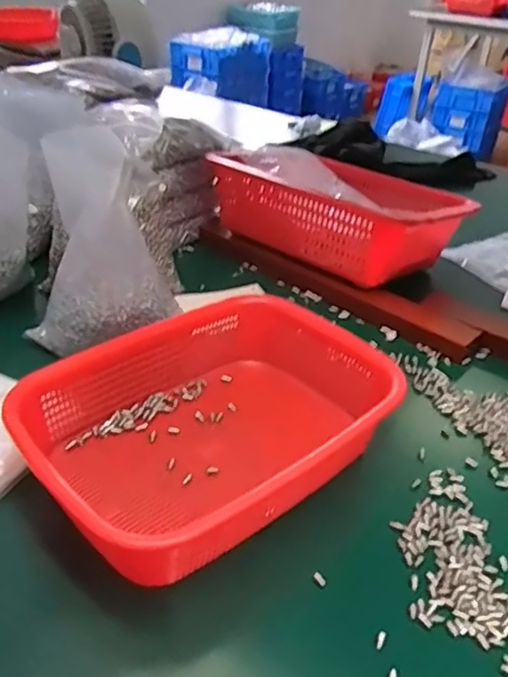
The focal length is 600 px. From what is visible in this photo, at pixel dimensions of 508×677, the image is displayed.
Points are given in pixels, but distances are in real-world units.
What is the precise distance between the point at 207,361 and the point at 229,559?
20.5cm

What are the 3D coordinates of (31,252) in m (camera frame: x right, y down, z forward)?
(-0.255, -0.099, 0.683)

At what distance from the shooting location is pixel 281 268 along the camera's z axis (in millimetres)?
765

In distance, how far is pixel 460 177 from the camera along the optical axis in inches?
42.69

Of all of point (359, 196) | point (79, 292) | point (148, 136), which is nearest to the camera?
point (79, 292)

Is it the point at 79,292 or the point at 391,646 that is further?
the point at 79,292

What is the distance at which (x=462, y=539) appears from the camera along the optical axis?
0.442 m

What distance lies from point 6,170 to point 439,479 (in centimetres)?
73.3

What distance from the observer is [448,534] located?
17.52 inches

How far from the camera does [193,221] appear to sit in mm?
811

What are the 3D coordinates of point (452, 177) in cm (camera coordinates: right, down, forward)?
(35.4, -28.5, 109.1)

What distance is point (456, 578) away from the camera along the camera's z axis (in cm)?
41.2

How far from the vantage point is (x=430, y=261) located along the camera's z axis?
757mm

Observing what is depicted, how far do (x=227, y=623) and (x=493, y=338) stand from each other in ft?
1.347

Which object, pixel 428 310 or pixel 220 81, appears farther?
pixel 220 81

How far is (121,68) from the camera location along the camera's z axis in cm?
86.0

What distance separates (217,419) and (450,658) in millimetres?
256

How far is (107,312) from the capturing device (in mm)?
553

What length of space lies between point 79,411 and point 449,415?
0.336 m

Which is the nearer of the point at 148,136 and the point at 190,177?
the point at 148,136

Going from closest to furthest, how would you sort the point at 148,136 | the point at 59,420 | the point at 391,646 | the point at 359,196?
1. the point at 391,646
2. the point at 59,420
3. the point at 148,136
4. the point at 359,196

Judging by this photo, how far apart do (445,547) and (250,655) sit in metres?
0.161

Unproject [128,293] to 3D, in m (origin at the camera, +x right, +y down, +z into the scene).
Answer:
(-0.120, -0.043, 0.568)
